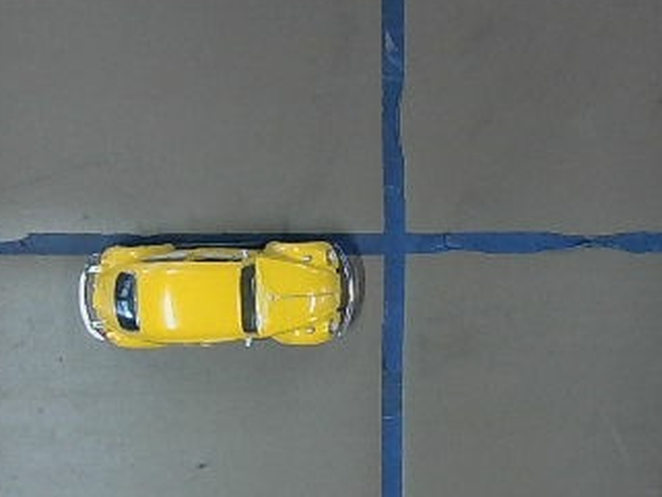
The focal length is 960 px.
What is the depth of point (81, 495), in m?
0.473
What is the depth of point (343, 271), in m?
0.443
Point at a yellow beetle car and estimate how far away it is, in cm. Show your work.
Pixel: (287, 291)
Edge pixels: (219, 247), (220, 342)
Size in the image = sqrt((220 - 219)^2 + (342 - 247)^2) = 95 px
Actual size ≈ 4.3 cm
Distance = focal length * actual size / size in the image = 960 * 4.3 / 95 = 43.5 cm
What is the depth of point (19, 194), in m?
0.452
